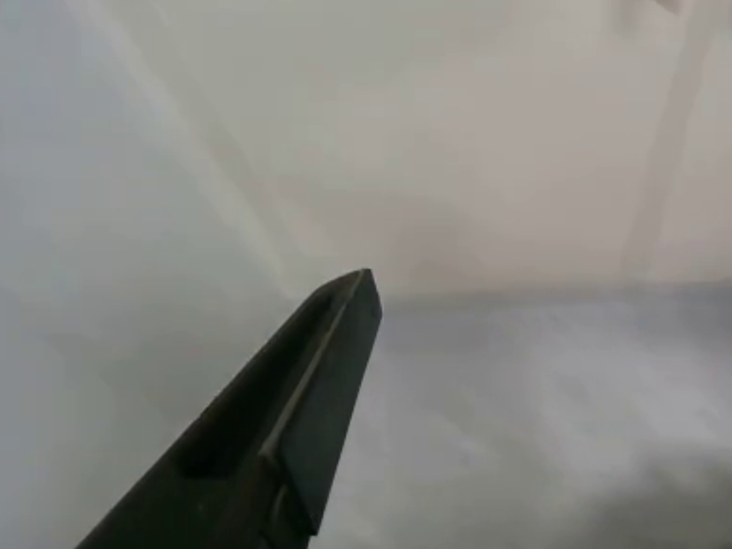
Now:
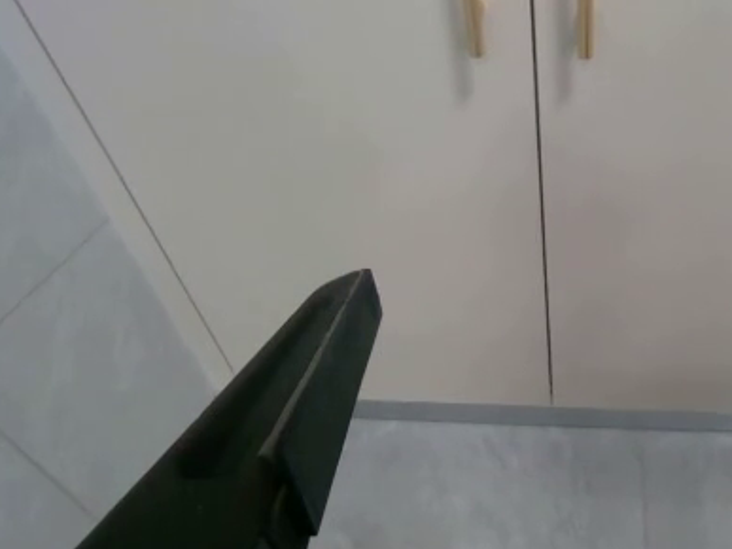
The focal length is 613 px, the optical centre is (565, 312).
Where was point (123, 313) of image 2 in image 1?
[227, 268]
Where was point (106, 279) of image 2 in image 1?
[208, 239]
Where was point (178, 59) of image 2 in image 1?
[304, 12]
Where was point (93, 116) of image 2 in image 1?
[188, 74]
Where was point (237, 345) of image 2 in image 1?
[324, 272]
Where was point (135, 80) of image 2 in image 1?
[246, 35]
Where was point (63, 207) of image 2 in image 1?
[163, 176]
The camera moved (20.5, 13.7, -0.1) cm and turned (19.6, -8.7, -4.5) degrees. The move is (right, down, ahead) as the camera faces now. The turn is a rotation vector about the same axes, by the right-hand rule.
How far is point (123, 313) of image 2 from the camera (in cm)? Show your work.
Same point in image 1: (227, 268)
Lens distortion: too large to triangulate
Depth ≈ 59.6 cm
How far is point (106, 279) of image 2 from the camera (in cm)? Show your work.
Same point in image 1: (208, 239)
Lens distortion: too large to triangulate
Depth ≈ 57.6 cm
